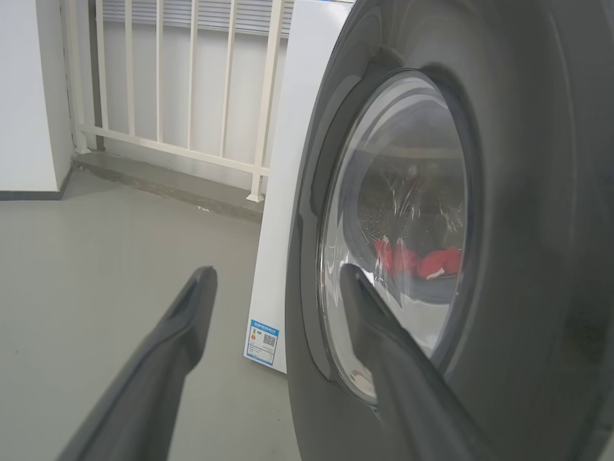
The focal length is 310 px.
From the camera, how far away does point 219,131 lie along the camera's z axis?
1442mm

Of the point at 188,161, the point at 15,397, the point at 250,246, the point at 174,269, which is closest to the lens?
the point at 15,397

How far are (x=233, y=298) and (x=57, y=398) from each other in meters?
0.494

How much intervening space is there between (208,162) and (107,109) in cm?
59.0

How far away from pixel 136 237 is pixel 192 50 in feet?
2.781

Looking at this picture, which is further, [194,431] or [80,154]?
[80,154]

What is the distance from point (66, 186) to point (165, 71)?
0.786 meters

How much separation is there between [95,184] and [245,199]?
0.850 m

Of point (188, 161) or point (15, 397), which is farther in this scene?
point (188, 161)

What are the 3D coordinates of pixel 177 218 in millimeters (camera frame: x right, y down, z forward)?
(-590, -55, 1375)

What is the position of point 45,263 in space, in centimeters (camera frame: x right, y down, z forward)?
(-85.0, 10.5, 91.5)

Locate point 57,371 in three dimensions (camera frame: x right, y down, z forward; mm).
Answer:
(-533, 300, 590)

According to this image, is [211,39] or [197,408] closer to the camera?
[197,408]

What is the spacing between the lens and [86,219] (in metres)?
1.233

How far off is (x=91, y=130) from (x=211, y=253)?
3.412 feet

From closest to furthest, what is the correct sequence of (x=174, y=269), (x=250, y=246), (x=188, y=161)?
(x=174, y=269)
(x=250, y=246)
(x=188, y=161)

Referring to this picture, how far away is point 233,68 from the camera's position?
4.424 feet

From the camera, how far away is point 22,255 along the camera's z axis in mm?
927

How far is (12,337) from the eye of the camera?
63.6 cm

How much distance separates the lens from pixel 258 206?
4.621ft

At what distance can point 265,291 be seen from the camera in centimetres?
63.3

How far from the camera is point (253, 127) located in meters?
1.412

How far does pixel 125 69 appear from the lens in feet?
4.691
